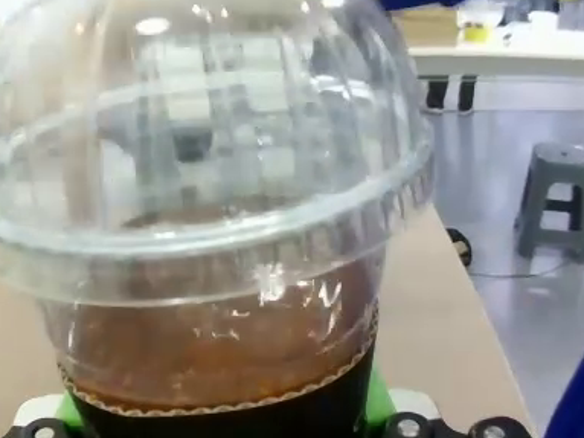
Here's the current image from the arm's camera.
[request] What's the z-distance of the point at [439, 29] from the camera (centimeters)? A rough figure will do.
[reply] 161 centimeters
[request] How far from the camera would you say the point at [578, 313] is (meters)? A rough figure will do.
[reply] 1.81 meters
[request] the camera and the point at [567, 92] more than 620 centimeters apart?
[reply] no
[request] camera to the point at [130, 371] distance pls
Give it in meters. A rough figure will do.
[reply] 0.09 meters
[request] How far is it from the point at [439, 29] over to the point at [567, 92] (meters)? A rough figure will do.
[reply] 3.58 meters
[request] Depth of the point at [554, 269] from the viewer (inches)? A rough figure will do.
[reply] 82 inches
